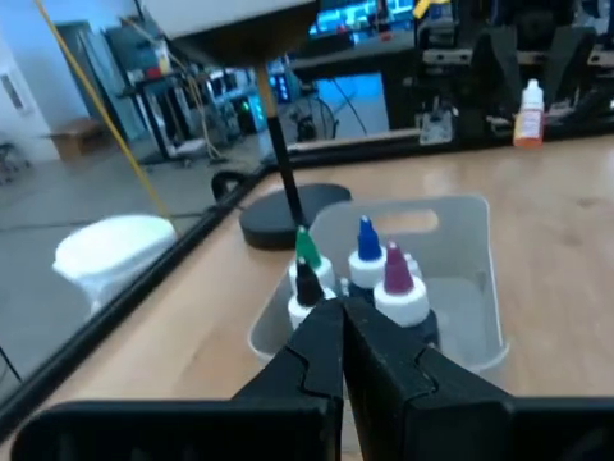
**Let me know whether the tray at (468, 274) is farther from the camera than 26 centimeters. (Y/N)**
Y.

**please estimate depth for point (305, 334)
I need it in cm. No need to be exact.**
8 centimeters.

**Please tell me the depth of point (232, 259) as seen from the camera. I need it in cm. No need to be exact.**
51 centimeters.

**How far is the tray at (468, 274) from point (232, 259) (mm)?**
274 millimeters.

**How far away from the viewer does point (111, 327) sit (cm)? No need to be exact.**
42 centimeters.

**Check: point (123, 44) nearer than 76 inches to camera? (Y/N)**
N.

